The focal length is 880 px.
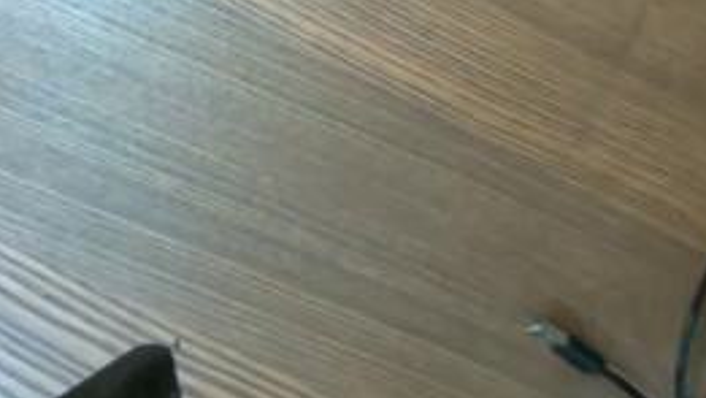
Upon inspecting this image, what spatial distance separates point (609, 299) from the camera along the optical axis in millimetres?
354

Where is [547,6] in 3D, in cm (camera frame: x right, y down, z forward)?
(7.9, -7.8, 34.6)

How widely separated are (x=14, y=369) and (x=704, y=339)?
0.272 metres

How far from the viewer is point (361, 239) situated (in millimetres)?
355

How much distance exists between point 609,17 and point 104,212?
0.705 ft

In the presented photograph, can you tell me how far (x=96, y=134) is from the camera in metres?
0.356

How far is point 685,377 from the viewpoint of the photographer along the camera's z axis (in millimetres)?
355

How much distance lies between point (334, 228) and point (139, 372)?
10.40 inches

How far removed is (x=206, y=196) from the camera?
35.6 cm

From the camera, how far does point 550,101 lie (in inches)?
13.73

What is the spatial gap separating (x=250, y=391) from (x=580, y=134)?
0.165 metres

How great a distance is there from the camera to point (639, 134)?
13.72 inches

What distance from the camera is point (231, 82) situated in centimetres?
35.3

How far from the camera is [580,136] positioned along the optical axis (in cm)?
35.0

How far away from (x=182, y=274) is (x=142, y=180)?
4.0 cm

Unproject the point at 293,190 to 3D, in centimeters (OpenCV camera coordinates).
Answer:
(-2.2, -0.4, 35.5)

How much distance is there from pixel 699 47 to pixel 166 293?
0.774ft

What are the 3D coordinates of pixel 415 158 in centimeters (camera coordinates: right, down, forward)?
(2.6, -1.7, 35.2)
